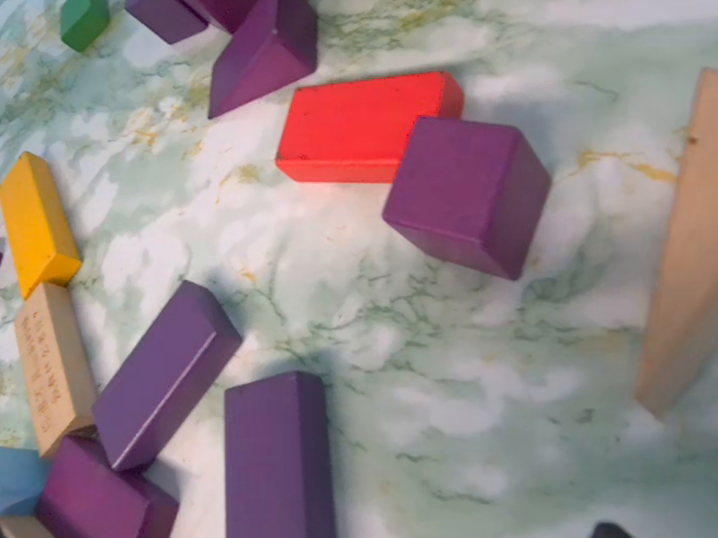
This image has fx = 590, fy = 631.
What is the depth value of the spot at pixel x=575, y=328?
Close to 6.1 inches.
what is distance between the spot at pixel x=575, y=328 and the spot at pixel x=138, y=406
roughly 5.5 inches
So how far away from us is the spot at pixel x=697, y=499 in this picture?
That's 5.3 inches.
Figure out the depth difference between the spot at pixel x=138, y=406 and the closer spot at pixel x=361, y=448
Approximately 1.1 inches.
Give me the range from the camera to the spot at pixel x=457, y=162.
The depth is 5.9 inches.
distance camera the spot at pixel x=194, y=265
Maybe 8.9 inches.
